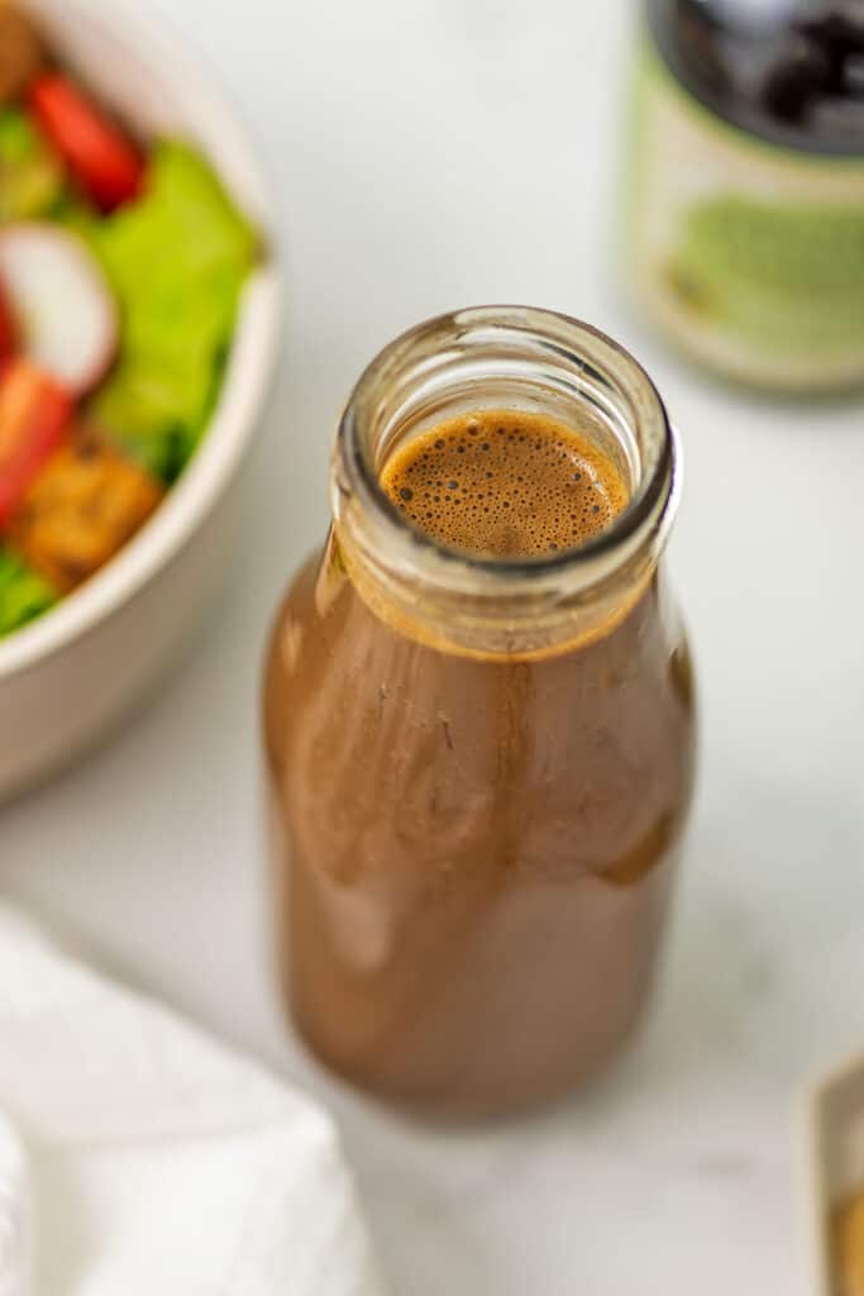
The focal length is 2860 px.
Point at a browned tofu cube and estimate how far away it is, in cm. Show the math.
Pixel: (82, 509)
Edges: (36, 570), (123, 457)
Span in the image = sqrt((123 - 36)**2 + (570 - 457)**2) = 143 px
True span ~ 2.3 cm
Distance from the camera = focal length * true span / span in the image = 2860 * 2.3 / 143 = 46.0 cm
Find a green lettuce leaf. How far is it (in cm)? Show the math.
Pixel: (170, 305)
Edges: (154, 471), (185, 147)
Span in the image = sqrt((185 - 154)**2 + (471 - 147)**2) = 325 px
True span ~ 5.6 cm
Distance from the camera = focal length * true span / span in the image = 2860 * 5.6 / 325 = 49.3 cm
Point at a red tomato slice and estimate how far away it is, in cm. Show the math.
Pixel: (87, 142)
Edges: (38, 77), (130, 198)
Span in the image = sqrt((130 - 38)**2 + (198 - 77)**2) = 152 px
True span ~ 2.7 cm
Distance from the camera = focal length * true span / span in the image = 2860 * 2.7 / 152 = 50.8 cm
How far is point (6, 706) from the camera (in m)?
0.444
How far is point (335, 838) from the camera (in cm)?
40.1
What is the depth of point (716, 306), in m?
0.506
